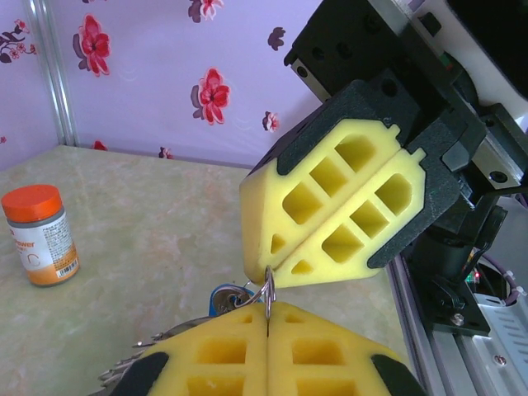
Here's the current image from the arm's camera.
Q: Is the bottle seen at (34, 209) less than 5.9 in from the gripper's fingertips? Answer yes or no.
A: no
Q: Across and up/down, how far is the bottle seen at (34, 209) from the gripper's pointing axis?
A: left by 9.4 in, down by 3.9 in
